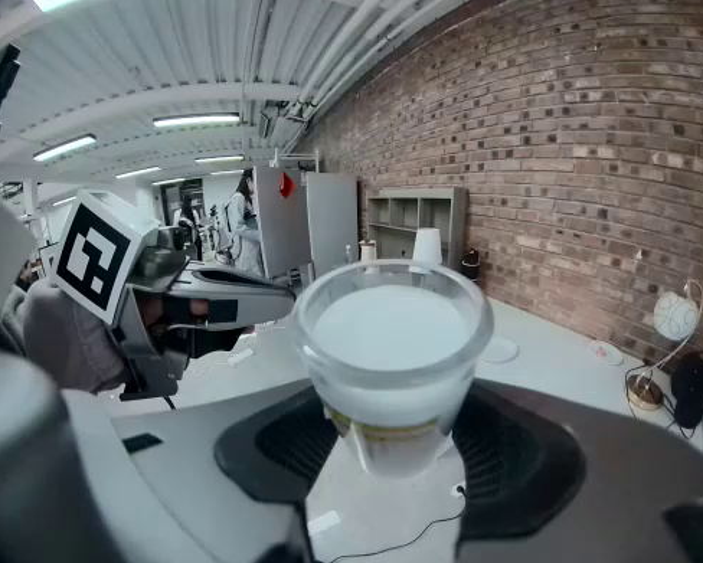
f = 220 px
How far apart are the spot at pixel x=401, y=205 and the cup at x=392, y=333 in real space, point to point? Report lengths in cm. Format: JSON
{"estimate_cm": 155.0}
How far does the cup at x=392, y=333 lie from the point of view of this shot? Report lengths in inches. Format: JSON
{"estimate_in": 2.5}
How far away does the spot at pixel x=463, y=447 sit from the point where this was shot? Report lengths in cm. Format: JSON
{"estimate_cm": 7.3}
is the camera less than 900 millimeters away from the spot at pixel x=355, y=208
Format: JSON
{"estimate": false}
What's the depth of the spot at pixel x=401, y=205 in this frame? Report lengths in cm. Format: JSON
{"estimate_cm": 147.1}
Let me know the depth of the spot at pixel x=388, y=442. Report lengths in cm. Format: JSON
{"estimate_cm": 6.6}
